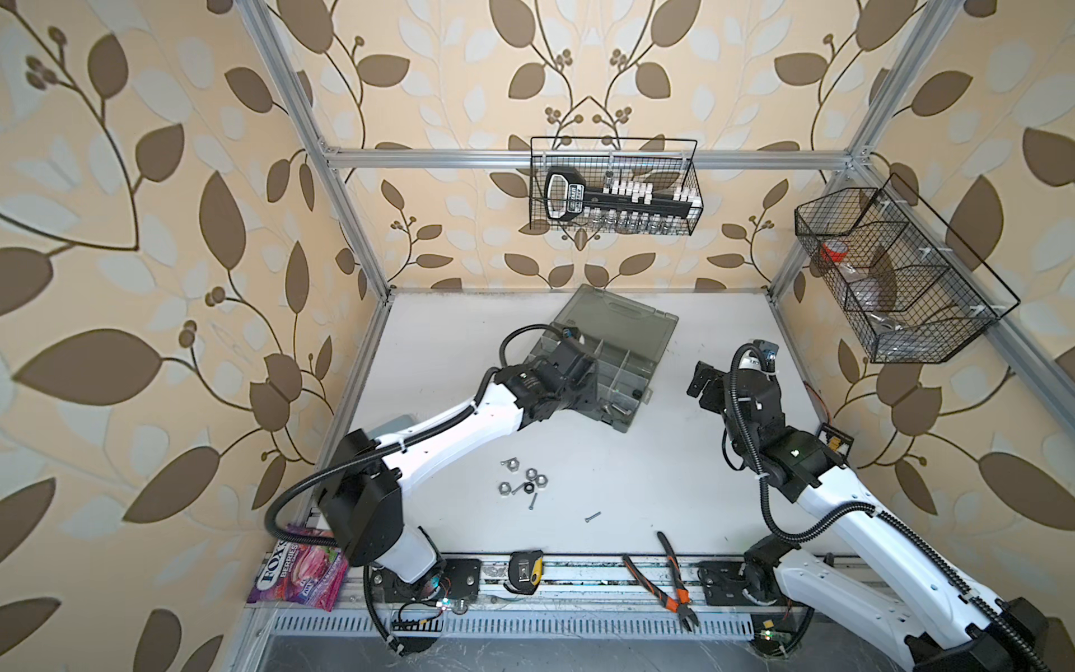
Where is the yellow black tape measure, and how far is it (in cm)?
(523, 564), 74.5 cm
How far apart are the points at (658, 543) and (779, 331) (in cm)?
67.6
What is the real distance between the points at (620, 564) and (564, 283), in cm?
76.3
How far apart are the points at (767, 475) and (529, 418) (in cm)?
32.1
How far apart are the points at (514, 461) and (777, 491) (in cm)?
51.9
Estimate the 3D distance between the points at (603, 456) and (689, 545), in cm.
23.9
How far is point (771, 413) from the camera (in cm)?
55.7
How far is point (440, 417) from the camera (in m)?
0.503
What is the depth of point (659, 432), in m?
0.939
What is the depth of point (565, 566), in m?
0.780
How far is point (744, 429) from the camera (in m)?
0.543
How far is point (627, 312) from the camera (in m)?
1.180
